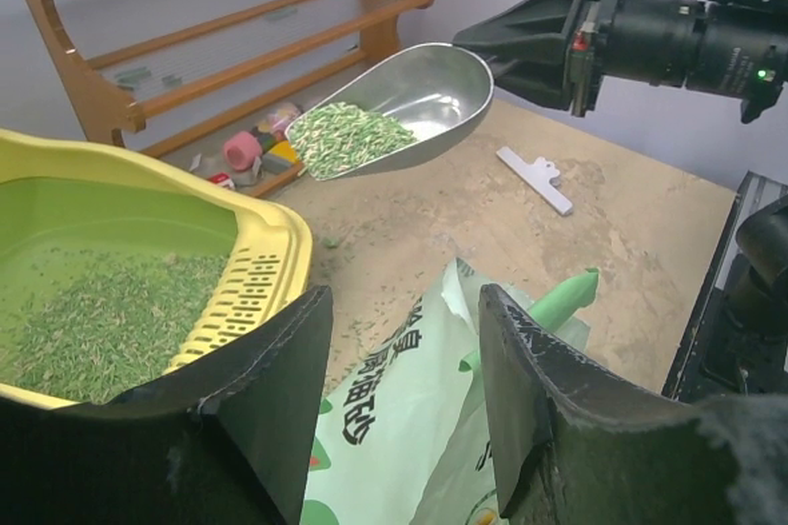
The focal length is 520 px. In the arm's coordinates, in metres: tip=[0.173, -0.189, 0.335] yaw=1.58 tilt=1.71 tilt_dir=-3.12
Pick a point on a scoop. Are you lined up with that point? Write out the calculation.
Scoop: pixel (434, 87)
Spot straight below the gripper: (395, 490)
Offset right in the picture ~ 0.013 m
Offset up in the picture ~ 0.238 m
Picture right, in the arm's axes = (cos(yaw), sin(yaw)) = (cos(1.58), sin(1.58)) = (-0.009, 1.000)
Picture up, in the arm's axes = (-sin(yaw), cos(yaw)) = (-1.000, -0.009)
Move = offset right * picture right + offset up * picture up = 0.013 * (-0.009, 1.000) + 0.238 * (-1.000, -0.009) = (-0.238, 0.011) m
Goal = tip + move = (0.173, -0.189) + (-0.238, 0.011) = (-0.065, -0.178) m
Length of the move = sqrt((-0.238)**2 + 0.011**2) = 0.238 m
Lined up (within 0.02 m)? 0.238 >= 0.02, so no
